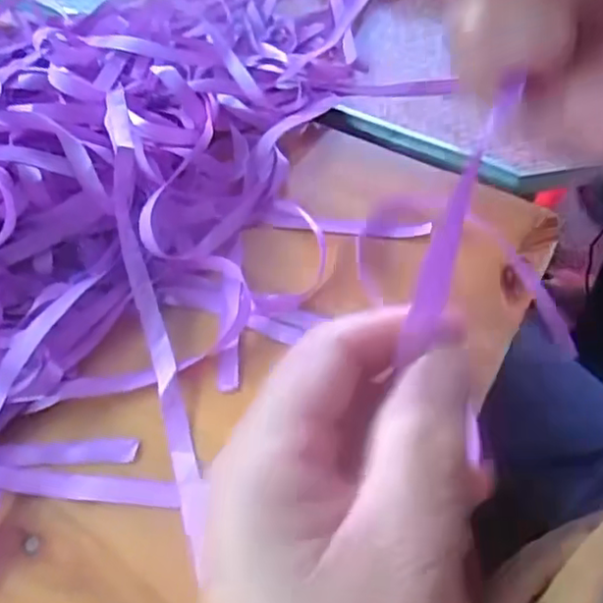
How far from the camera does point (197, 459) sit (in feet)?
0.919

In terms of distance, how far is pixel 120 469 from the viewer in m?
0.281

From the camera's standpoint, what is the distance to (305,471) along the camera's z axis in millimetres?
143

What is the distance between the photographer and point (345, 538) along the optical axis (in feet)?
0.449

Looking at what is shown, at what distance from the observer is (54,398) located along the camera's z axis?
0.292 meters

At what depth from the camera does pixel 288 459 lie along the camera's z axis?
14.4 centimetres

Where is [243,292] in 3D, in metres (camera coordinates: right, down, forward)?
(-0.030, -0.005, 0.328)

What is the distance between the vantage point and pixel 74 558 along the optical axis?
0.856 ft

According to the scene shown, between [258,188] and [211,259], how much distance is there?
0.062 meters

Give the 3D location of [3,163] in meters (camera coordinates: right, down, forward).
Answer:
(-0.145, -0.067, 0.304)

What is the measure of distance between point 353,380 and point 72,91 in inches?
11.31

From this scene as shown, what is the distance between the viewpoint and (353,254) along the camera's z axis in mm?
357

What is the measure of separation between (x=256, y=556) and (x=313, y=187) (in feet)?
0.913

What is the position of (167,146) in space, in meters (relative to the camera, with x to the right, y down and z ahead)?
(-0.076, -0.088, 0.359)

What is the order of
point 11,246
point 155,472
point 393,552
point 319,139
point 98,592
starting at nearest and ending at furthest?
point 393,552 → point 98,592 → point 155,472 → point 11,246 → point 319,139

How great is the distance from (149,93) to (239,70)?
0.059m

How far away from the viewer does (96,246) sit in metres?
0.340

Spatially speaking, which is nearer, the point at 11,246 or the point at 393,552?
the point at 393,552

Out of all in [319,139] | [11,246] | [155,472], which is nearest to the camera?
[155,472]

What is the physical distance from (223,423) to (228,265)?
0.084 metres

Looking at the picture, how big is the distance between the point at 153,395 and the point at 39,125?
157 millimetres

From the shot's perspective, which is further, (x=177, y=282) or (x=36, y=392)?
(x=177, y=282)
